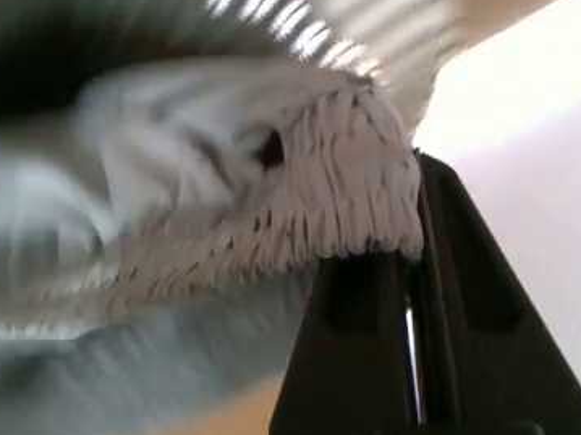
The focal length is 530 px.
Operator: What depth would a depth sensor at the camera report for pixel [557, 228]?
Robot: 71.6 cm.
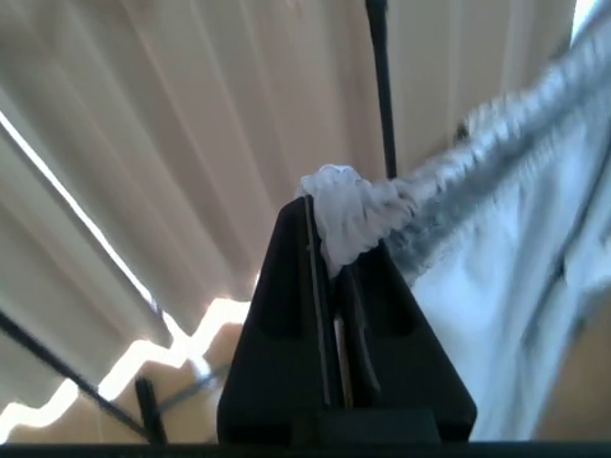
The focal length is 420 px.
Operator: What depth would a depth sensor at the camera report for pixel [201, 294]?
Robot: 120.5 cm.
